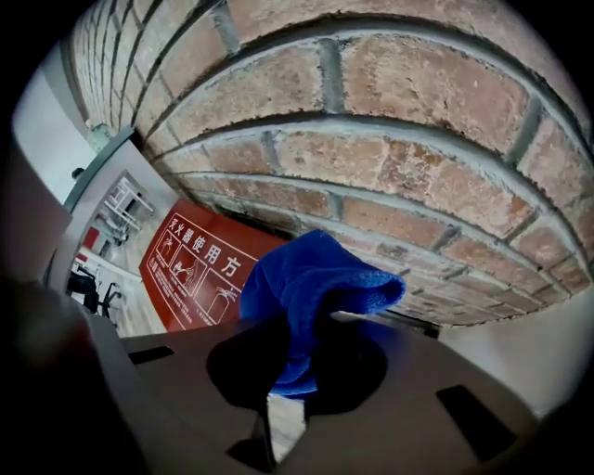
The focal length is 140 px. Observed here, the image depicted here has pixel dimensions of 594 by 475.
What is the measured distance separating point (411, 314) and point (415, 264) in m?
0.420

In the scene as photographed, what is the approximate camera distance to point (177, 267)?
175 mm

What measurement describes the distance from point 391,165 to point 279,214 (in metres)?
0.173

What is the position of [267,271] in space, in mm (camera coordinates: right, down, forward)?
(-27, 28, 117)

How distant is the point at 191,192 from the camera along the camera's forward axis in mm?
338

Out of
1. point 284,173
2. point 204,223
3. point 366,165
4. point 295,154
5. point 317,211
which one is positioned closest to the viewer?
point 366,165

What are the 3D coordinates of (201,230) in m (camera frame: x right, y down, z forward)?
(-0.152, -0.013, 0.192)

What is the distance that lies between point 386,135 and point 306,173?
0.078 metres

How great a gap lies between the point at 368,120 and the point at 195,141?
0.713 feet

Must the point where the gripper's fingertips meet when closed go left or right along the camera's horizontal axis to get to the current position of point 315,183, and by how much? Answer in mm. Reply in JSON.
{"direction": "right", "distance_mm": 23}

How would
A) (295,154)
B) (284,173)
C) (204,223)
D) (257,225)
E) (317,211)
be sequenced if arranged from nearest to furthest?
(295,154) < (284,173) < (317,211) < (204,223) < (257,225)

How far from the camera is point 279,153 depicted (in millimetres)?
123

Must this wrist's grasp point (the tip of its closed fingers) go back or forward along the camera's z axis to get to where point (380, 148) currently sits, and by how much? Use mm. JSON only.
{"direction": "back", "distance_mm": 26}

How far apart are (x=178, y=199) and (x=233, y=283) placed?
0.910 ft

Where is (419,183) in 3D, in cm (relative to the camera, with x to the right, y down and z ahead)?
(9.2, -4.3, 8.4)

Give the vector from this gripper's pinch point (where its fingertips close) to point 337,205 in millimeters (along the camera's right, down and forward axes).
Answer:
(49, -90, 44)

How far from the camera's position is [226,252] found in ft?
0.538

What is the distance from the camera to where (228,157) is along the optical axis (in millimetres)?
155

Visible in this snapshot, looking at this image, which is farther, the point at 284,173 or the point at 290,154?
the point at 284,173

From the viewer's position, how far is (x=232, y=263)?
156mm

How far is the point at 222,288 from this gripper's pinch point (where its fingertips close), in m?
0.092

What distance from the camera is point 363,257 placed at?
219mm

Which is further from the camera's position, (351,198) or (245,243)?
(245,243)

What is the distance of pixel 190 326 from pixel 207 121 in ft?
0.802

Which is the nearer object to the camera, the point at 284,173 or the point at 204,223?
the point at 284,173

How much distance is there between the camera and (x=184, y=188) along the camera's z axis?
0.343 metres

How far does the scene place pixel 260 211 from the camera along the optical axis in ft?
0.813
